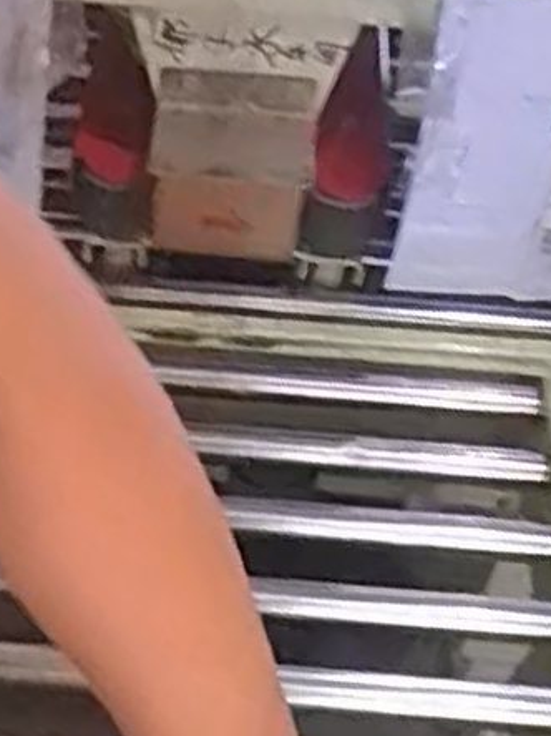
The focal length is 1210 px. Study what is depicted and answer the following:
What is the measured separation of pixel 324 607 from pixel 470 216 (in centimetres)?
32.2

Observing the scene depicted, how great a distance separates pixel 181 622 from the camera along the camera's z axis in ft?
1.35

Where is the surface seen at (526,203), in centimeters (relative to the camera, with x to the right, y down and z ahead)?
(18.5, -12.0, 92.9)

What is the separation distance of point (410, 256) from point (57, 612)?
0.63 meters

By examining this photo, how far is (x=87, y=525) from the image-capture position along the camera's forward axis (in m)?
0.40

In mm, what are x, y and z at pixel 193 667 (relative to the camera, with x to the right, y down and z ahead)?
(-29, 104, 413)

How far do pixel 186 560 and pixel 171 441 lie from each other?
0.04 metres

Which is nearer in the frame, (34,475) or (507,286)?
(34,475)

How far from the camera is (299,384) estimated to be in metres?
0.93

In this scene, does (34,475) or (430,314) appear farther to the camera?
(430,314)

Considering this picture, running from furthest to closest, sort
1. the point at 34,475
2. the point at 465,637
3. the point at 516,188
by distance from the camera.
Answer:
the point at 516,188 → the point at 465,637 → the point at 34,475

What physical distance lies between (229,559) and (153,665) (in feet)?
0.16

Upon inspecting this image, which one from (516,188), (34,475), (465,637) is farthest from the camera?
(516,188)

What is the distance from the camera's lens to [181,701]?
16.43 inches

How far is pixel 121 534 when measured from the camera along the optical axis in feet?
1.31

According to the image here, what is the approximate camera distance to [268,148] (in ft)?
2.90

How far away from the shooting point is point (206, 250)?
98.4cm

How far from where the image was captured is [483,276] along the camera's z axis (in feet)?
3.25

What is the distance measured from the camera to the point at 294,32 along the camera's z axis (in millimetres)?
832

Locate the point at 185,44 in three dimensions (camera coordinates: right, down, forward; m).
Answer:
(-0.062, -0.216, 0.832)

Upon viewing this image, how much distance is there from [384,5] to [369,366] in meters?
0.27

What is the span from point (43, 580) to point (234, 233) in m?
0.60
